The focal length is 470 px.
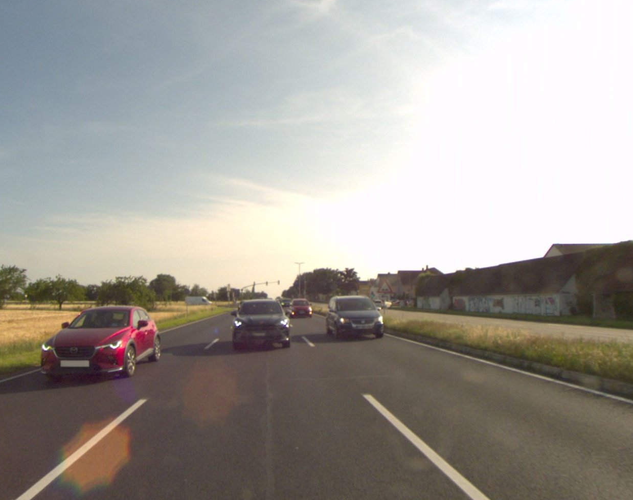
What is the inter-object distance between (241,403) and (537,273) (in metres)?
55.6

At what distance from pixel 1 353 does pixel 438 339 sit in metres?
15.2

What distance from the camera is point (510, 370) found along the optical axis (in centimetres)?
1042

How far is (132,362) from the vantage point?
9.45m

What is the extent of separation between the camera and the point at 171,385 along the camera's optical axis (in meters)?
8.85

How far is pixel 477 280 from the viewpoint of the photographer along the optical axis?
70.9 m

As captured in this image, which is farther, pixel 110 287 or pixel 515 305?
pixel 110 287

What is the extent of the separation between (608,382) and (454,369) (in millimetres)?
3186

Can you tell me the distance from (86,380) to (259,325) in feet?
25.8

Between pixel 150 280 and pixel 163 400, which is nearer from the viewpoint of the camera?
pixel 163 400

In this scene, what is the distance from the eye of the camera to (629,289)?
40218mm

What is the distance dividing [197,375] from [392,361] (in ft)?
16.9

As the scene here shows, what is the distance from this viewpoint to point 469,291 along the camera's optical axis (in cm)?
7068

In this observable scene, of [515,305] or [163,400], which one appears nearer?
[163,400]

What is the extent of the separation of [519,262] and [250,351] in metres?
55.8

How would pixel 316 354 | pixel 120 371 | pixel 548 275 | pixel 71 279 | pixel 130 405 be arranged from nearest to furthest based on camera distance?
pixel 130 405, pixel 120 371, pixel 316 354, pixel 548 275, pixel 71 279

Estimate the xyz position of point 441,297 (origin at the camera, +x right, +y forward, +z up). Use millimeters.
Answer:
(20512, 82054, -8381)

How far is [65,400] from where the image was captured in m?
7.58

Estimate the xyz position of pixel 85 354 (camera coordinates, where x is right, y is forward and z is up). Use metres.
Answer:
(-4.51, 8.36, -2.01)

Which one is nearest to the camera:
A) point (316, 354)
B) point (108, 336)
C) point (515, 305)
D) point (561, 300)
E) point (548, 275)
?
point (108, 336)

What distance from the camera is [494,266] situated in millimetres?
69827

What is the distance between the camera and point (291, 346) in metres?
15.8

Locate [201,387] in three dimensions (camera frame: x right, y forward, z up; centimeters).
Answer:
(-229, 864, -269)
